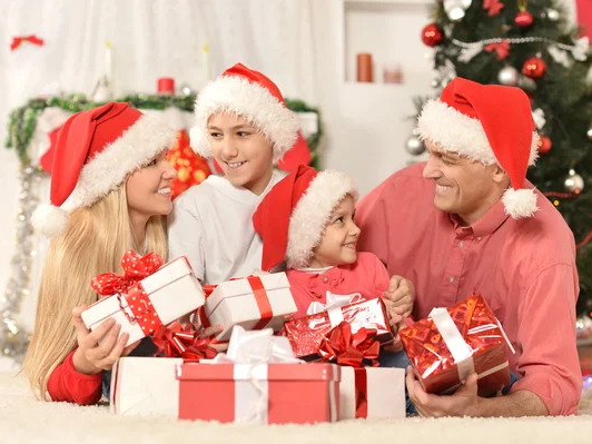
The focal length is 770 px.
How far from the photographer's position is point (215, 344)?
6.71 ft

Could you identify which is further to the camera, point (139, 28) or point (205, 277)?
point (139, 28)

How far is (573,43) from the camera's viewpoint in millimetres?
3840

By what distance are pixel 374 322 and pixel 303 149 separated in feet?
7.92

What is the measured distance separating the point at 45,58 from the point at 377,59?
2127mm

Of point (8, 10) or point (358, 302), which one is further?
point (8, 10)

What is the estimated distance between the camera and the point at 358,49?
5.15m

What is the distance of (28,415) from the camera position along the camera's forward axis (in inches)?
71.0

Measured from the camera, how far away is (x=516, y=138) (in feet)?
7.51

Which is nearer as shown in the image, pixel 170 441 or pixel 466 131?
pixel 170 441

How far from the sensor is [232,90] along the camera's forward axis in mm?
2627

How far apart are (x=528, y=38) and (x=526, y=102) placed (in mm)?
1579

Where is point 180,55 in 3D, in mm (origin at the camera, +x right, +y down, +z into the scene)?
(-676, -980, 4563)

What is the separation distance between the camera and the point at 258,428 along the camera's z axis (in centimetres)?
150

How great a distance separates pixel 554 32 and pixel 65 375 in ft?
9.38

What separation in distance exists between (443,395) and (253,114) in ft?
3.89

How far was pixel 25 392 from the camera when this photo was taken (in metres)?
2.73

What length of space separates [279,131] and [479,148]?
2.40 ft

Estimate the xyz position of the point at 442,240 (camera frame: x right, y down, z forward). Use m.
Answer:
(0.49, 0.06, 2.59)

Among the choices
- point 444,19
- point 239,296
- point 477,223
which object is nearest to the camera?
point 239,296

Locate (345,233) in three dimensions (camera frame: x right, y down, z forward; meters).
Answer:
(0.16, 0.04, 2.44)

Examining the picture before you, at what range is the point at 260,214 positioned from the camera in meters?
2.53

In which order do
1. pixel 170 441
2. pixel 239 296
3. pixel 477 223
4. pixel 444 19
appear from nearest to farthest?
pixel 170 441
pixel 239 296
pixel 477 223
pixel 444 19
